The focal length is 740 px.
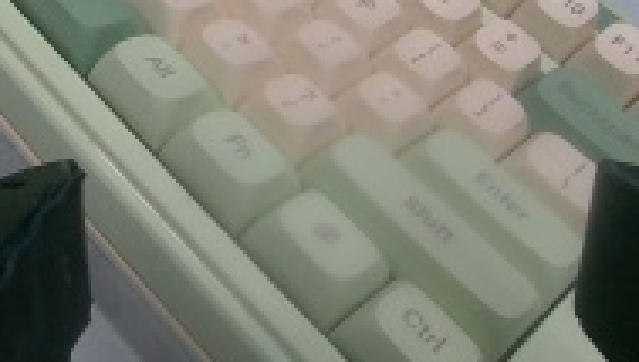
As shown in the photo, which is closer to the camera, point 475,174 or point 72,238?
point 72,238

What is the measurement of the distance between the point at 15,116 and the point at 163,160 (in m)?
0.034

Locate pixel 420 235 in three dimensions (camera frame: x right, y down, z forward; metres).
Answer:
(0.018, 0.010, 0.136)

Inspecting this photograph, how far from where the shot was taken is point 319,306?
126 mm

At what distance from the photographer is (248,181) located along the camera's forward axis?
0.433ft

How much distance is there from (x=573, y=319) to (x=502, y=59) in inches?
2.49

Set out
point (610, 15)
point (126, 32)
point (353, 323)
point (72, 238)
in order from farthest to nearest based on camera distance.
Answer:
point (610, 15), point (126, 32), point (353, 323), point (72, 238)

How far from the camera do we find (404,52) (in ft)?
0.552

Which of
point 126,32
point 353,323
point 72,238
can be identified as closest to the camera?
point 72,238

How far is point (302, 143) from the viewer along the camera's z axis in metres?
0.143

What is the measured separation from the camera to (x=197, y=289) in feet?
0.417

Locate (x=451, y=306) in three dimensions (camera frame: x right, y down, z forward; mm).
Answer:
(23, 22, 132)

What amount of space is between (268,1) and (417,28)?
3.6 cm

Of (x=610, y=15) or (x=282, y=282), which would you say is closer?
(x=282, y=282)

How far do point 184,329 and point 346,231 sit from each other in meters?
0.035

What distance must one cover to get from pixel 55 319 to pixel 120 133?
62 millimetres

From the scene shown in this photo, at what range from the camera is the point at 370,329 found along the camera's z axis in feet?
0.404

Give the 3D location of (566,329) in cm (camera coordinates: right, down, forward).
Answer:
(4.6, 2.8, 14.1)

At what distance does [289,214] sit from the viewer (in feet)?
0.426

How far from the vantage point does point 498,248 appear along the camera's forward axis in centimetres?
14.4

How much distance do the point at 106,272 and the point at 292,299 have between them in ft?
0.132

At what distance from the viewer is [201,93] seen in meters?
0.143

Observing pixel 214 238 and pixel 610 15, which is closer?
pixel 214 238
